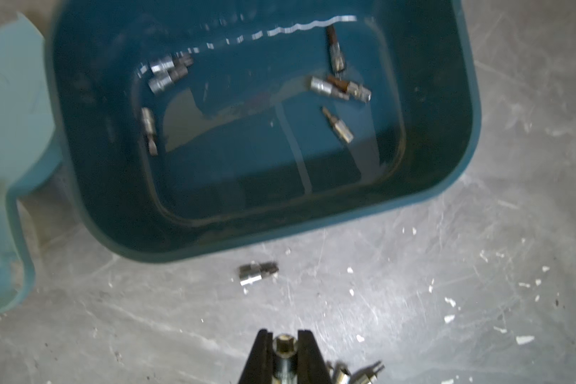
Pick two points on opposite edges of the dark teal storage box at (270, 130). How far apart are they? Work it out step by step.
True size ~ 24.6 cm
Endpoints: (59, 130), (479, 130)
Size in the image = 479 - 59 = 420 px
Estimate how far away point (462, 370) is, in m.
0.212
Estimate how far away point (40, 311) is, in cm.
20.2
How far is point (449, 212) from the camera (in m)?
0.213
